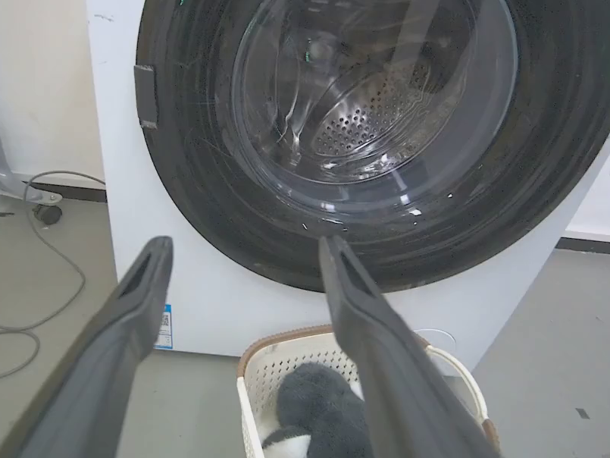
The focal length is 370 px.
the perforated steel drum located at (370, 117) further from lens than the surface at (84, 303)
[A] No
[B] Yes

[A]

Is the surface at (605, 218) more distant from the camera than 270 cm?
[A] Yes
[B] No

[B]

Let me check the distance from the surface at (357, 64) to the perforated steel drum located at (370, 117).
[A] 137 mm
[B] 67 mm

[B]

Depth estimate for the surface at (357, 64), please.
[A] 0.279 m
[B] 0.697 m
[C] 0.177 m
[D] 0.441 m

[D]

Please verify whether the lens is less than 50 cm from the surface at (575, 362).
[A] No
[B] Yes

[A]

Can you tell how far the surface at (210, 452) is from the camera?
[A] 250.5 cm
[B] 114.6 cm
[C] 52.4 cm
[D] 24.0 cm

[C]

